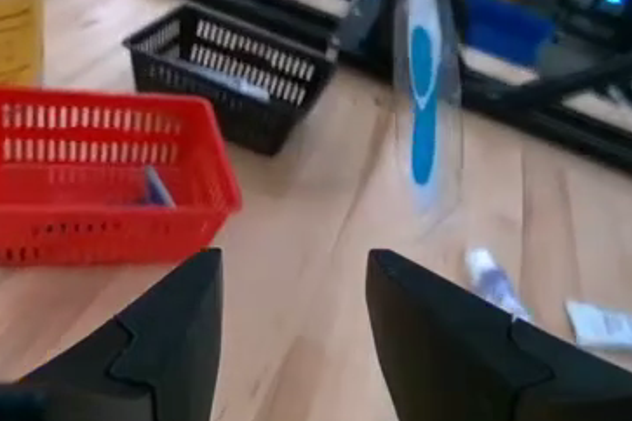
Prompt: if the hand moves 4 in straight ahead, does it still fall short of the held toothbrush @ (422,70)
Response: Yes.

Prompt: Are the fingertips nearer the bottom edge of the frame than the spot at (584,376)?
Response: No.

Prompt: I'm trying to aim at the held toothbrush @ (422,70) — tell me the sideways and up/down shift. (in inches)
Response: You point straight at the held toothbrush @ (422,70) after moving 2.3 in to the right and 0.8 in up.

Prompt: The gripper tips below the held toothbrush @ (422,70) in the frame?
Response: Yes.

